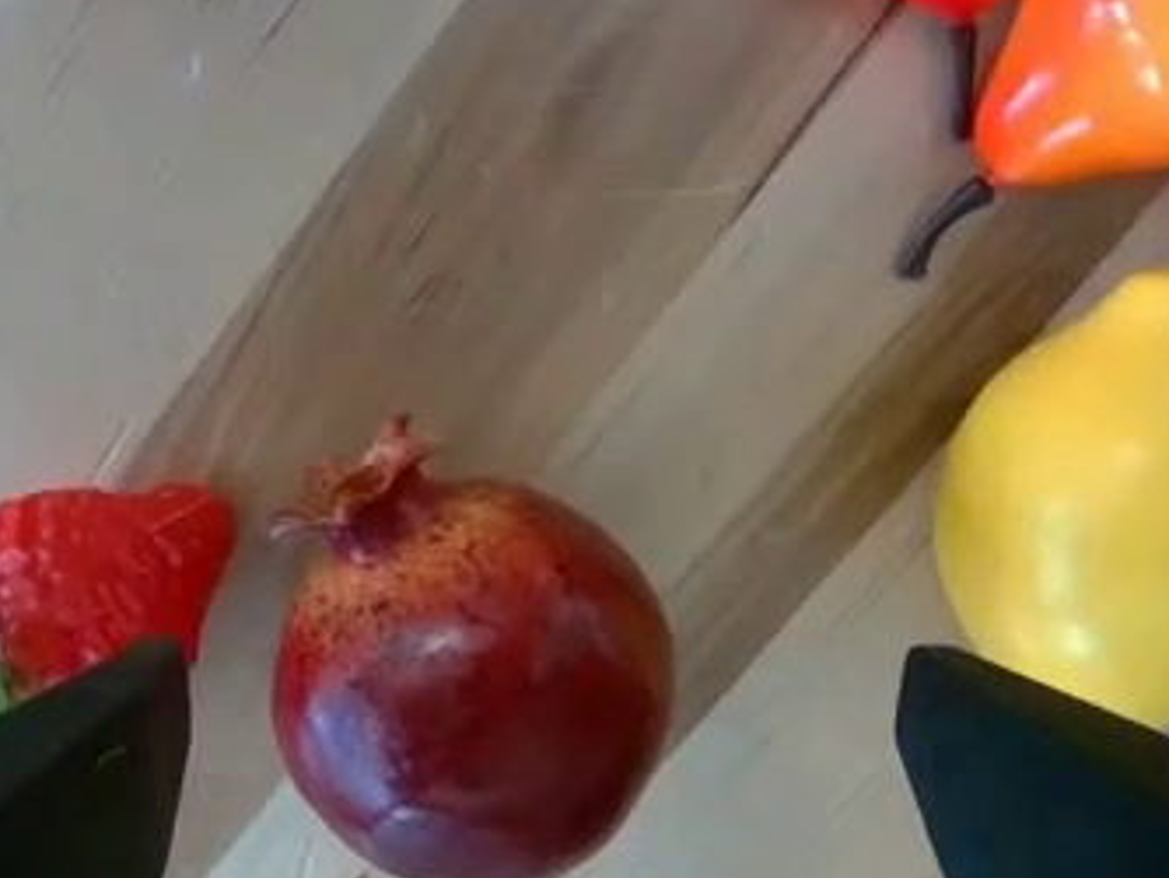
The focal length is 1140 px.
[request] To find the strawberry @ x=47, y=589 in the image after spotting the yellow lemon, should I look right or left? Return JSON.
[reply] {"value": "left"}
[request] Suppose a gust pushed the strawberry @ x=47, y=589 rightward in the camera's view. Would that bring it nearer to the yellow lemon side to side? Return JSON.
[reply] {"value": "yes"}
